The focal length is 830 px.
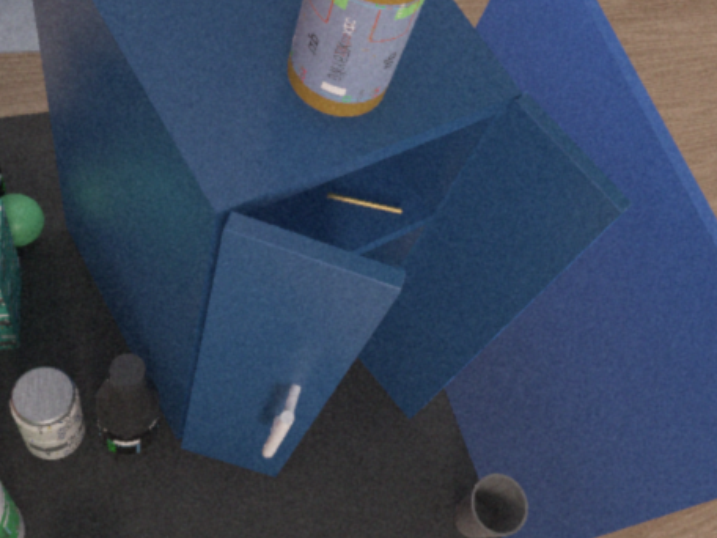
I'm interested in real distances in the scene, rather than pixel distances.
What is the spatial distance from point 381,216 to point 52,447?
0.432 meters

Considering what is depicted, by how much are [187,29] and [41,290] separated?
0.553m

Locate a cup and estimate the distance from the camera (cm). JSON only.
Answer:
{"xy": [492, 508], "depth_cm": 99.6}

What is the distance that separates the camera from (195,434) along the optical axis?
895mm

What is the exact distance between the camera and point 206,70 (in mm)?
540

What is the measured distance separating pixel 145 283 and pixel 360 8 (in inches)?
15.43

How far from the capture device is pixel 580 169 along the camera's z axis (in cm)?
57.9

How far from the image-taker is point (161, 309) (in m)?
0.746

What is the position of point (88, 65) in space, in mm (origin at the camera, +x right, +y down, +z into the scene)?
(-199, -151, 619)

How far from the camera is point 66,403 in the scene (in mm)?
816

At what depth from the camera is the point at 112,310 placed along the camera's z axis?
993 millimetres

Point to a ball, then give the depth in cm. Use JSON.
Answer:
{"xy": [22, 217], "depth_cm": 97.4}

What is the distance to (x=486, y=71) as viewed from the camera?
596 mm

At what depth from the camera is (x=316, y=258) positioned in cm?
49.9

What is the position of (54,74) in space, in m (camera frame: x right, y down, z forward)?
(-0.267, -0.171, 0.741)
